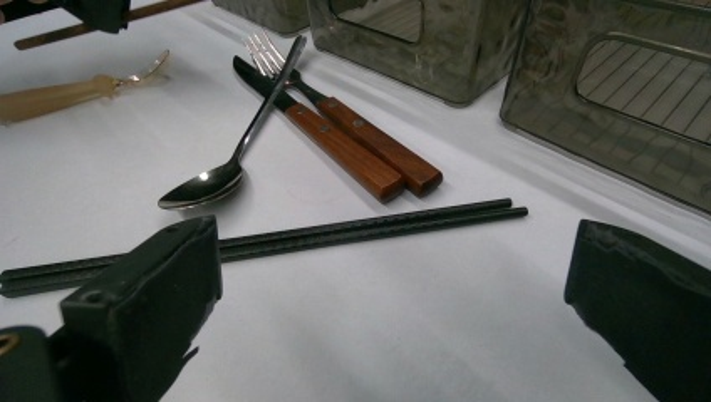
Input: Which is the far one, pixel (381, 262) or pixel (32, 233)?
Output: pixel (32, 233)
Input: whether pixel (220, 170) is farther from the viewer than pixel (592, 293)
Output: yes
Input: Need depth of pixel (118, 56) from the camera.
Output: approx. 33.4cm
